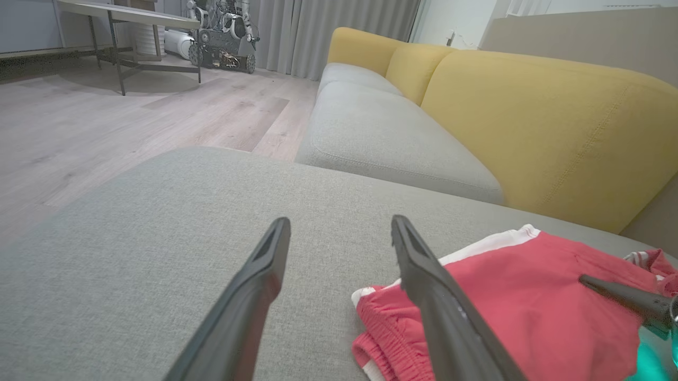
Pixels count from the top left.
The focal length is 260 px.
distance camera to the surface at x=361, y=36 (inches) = 100
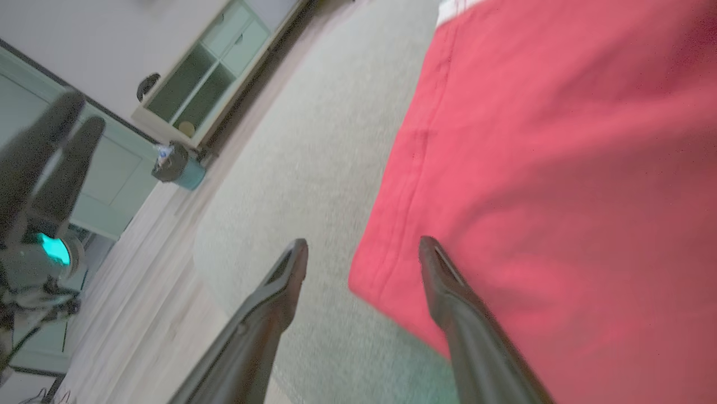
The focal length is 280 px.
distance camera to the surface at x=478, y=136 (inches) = 4
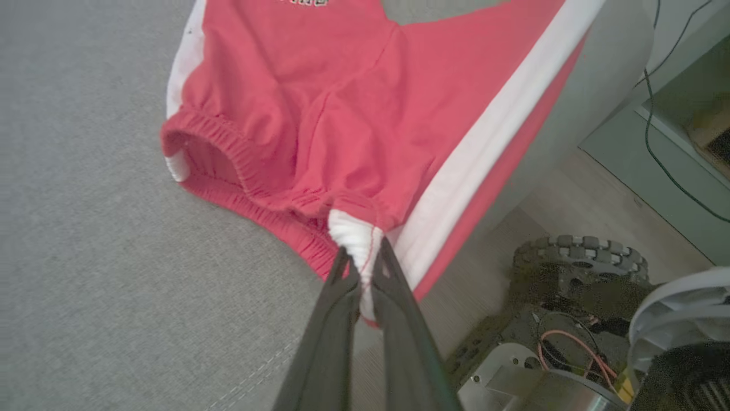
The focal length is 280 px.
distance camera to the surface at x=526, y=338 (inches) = 16
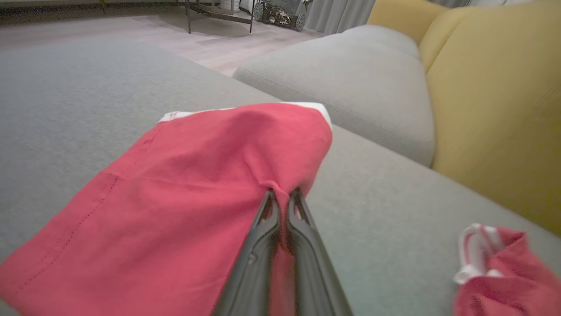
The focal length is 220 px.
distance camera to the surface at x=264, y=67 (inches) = 22
